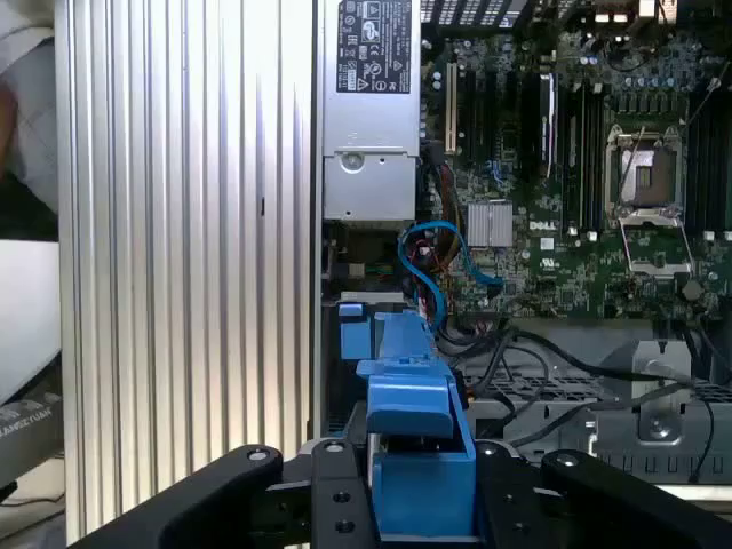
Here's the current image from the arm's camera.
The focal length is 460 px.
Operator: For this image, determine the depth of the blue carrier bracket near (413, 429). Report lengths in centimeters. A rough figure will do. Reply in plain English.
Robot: Its depth is about 10 centimetres.
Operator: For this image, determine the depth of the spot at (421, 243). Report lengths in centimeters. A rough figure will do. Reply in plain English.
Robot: Its depth is about 41 centimetres.
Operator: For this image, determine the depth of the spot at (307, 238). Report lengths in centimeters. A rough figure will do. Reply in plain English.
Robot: Its depth is about 47 centimetres.
